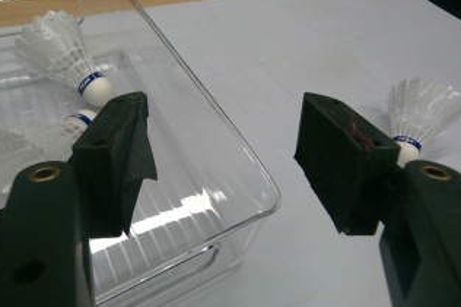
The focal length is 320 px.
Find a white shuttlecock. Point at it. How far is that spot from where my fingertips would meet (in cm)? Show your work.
Where the fingertips would meet: at (221, 124), depth ≈ 10.8 cm
White shuttlecock: at (425, 104), depth ≈ 28.0 cm
Forward = object depth - fingertip depth = 28.0 - 10.8 = 17.2 cm
Right of the fingertips ≈ 18.9 cm
Down from the fingertips ≈ -2.5 cm
Distance = sqrt(forward^2 + right^2 + down^2) = sqrt(17.2^2 + 18.9^2 + (-2.5)^2) = 25.7 cm
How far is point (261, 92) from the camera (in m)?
0.328
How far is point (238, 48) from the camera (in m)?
0.375
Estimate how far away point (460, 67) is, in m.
0.418
